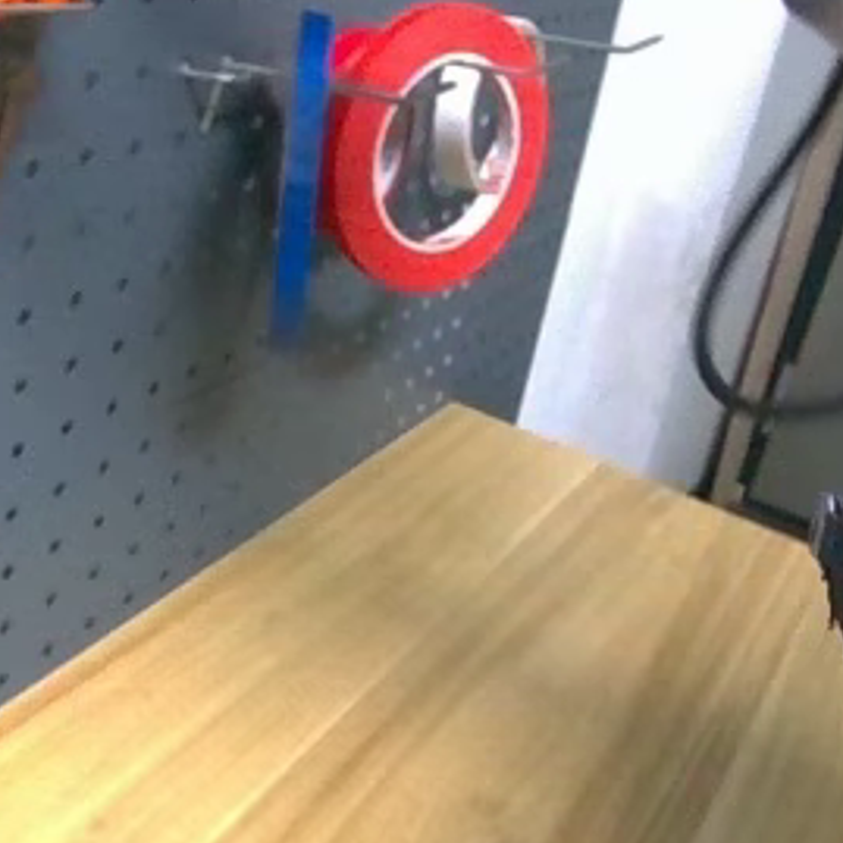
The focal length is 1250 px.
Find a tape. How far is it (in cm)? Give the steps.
Location: (490, 170)
Opposite edges: (435, 4), (435, 289)
Size in the image = 289 - 4 = 285 px
Real size ≈ 11.6 cm
Distance from the camera = focal length * real size / size in the image = 1250 * 11.6 / 285 = 50.9 cm
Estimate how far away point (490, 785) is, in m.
0.45
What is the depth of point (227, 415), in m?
0.50
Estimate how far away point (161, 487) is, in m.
0.48
